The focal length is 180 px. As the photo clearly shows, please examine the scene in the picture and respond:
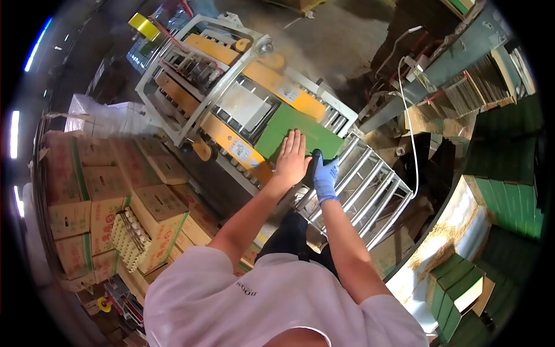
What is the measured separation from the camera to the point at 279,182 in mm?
489

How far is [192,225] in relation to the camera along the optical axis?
1.09 m

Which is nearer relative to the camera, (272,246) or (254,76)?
(254,76)

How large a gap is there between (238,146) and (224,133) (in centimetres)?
8.0

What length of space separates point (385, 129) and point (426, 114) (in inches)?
22.32

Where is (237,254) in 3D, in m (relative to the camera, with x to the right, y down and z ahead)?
(-0.102, 0.212, 0.393)

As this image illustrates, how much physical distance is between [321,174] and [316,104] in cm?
25.7

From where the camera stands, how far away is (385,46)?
1.676 feet

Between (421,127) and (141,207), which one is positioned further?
(141,207)

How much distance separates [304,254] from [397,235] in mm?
792

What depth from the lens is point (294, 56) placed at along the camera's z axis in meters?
1.42

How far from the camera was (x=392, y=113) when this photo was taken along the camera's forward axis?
81.4cm

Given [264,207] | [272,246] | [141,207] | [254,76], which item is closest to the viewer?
[264,207]

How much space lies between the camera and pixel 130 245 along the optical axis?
0.68 m

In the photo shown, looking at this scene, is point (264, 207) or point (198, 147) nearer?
point (264, 207)

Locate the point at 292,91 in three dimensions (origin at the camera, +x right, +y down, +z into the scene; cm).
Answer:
(4.8, -26.8, 58.2)

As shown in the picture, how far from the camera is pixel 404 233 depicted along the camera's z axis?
2.945 feet

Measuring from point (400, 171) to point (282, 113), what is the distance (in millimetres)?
1177

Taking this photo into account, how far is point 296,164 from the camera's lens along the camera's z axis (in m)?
0.52

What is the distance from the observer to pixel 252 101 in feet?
1.96

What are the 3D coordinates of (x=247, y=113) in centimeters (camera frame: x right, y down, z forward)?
(-10.8, -19.3, 60.3)

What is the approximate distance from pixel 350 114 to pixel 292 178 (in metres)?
0.37

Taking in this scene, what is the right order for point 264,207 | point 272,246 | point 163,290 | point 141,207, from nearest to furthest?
point 163,290, point 264,207, point 272,246, point 141,207
